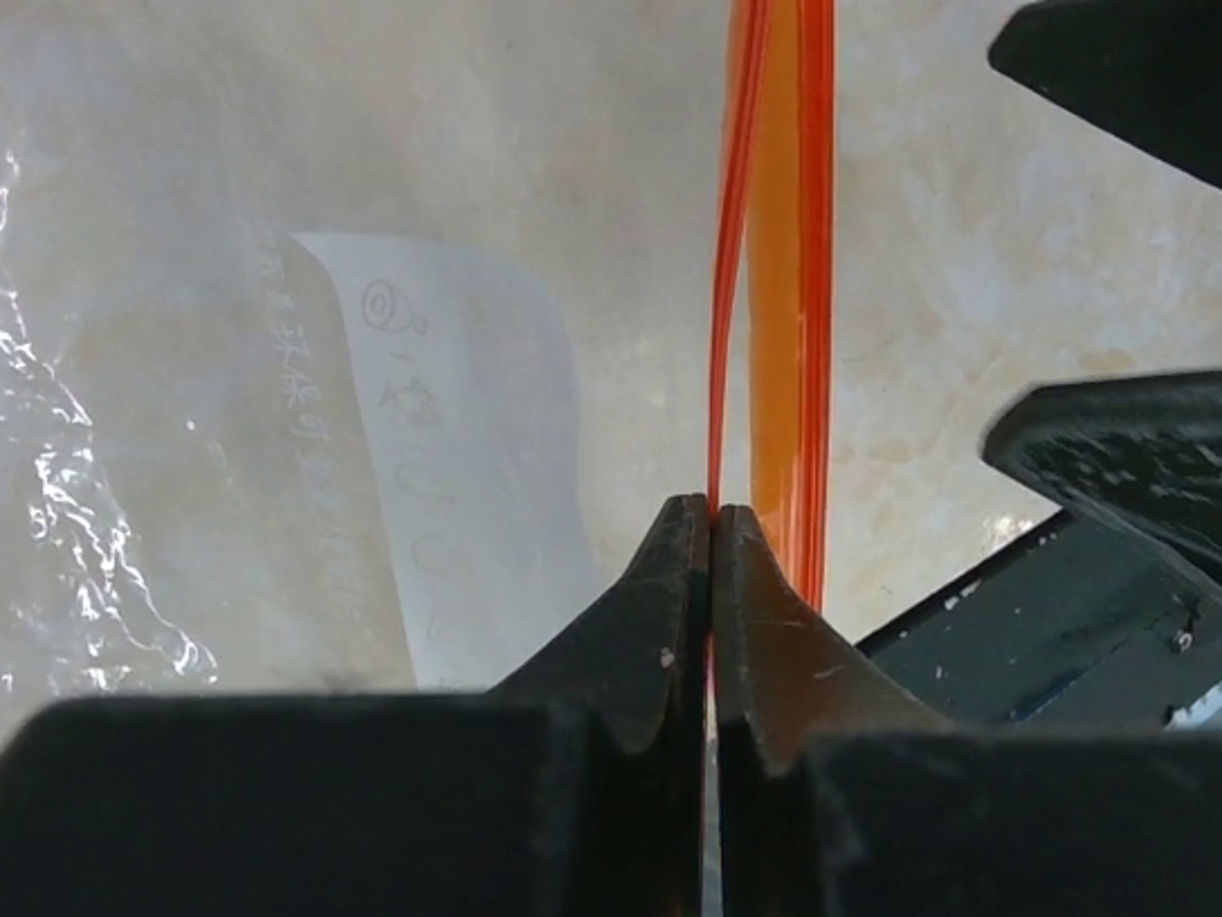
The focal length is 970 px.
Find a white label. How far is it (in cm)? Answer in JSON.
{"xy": [459, 450], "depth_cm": 25.4}
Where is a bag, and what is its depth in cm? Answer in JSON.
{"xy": [75, 315], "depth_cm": 20.9}
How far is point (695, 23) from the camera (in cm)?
26.4
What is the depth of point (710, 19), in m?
0.27
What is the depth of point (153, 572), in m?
0.23
